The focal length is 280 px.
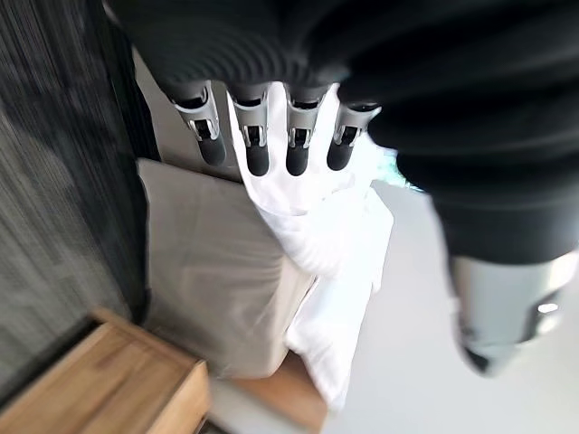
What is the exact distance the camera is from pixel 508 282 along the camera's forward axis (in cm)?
9.6

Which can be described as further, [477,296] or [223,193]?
[223,193]

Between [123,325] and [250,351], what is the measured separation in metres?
0.380

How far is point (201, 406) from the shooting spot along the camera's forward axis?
887mm

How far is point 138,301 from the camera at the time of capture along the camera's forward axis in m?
1.037

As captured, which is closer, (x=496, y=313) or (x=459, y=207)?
(x=459, y=207)

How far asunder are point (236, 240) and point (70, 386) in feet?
1.915

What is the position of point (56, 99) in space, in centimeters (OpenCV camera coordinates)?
(-50.5, -28.0, 59.7)

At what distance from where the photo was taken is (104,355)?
771 millimetres

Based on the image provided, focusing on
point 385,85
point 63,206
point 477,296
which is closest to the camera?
point 385,85

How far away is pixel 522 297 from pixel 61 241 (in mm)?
910

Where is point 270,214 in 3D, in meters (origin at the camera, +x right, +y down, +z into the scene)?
(-0.038, -0.028, 0.437)

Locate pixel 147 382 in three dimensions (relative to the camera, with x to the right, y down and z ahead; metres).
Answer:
(-0.383, 0.389, 0.733)

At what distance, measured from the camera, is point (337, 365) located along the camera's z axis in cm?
101.8

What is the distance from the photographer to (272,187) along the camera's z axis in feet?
1.338

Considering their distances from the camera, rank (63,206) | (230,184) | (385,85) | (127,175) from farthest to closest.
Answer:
1. (127,175)
2. (63,206)
3. (230,184)
4. (385,85)

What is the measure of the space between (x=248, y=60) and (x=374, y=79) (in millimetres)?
32

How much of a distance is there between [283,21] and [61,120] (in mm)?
783

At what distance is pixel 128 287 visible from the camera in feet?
3.178

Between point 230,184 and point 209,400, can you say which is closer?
point 230,184

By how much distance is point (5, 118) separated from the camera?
1.751ft

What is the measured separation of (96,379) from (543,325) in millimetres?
925

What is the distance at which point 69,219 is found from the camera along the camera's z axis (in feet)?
2.342
